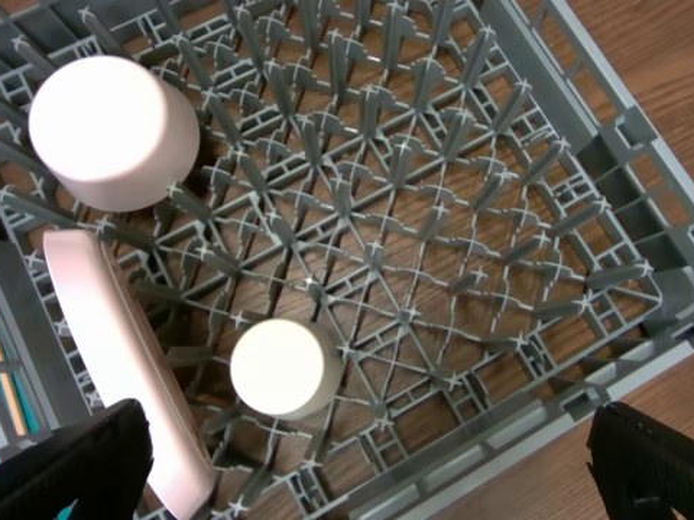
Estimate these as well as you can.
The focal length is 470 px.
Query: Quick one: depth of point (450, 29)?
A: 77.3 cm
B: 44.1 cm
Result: B
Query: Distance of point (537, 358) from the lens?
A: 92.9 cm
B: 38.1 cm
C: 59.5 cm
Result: B
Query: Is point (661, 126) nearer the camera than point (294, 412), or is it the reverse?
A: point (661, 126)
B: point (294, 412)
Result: B
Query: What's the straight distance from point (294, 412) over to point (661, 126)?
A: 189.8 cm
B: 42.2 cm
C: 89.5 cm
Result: B
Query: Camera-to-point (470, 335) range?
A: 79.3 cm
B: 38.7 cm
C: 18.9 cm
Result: B
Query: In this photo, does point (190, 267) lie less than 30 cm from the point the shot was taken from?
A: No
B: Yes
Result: A
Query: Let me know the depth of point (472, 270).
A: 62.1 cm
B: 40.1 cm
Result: B
